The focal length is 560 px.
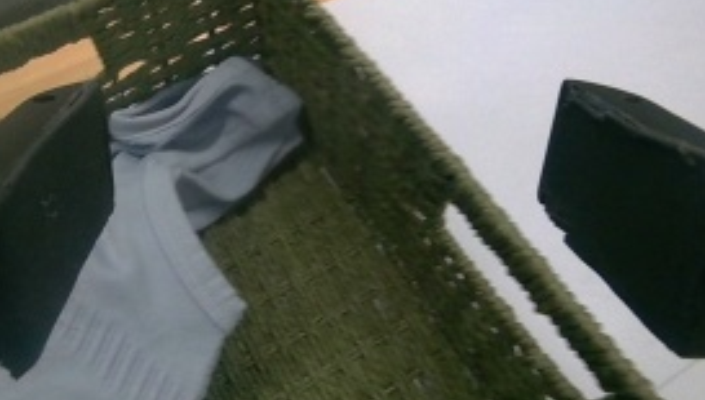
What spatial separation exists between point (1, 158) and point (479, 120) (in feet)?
1.026

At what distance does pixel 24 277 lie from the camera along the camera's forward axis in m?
0.071

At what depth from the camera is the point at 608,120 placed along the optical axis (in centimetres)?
8.8

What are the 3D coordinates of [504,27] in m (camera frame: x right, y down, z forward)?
(0.103, -0.119, 0.390)

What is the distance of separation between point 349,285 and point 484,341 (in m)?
0.073

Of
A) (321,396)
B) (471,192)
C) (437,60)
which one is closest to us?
(471,192)

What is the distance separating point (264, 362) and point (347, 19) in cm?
23.6

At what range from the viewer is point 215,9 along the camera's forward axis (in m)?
0.271

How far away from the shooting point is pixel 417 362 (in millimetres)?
278

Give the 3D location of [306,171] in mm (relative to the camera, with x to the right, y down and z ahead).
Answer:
(-27, -16, 319)

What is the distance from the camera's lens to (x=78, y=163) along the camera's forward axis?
0.275ft

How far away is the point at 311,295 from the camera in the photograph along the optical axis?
0.289 meters

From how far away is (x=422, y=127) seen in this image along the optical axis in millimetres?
201

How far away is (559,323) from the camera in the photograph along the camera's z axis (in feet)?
0.596

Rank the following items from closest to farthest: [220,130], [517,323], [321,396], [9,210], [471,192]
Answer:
[9,210], [471,192], [517,323], [321,396], [220,130]

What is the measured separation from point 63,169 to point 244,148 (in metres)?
0.225

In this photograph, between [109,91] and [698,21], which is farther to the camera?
[698,21]

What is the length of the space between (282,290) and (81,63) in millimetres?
207

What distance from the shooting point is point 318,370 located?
0.273 m

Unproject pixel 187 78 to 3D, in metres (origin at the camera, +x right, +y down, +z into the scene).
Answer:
(-0.090, -0.066, 0.294)

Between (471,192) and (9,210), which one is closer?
(9,210)

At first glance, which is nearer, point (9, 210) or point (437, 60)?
point (9, 210)

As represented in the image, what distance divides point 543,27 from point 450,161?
24.3 cm
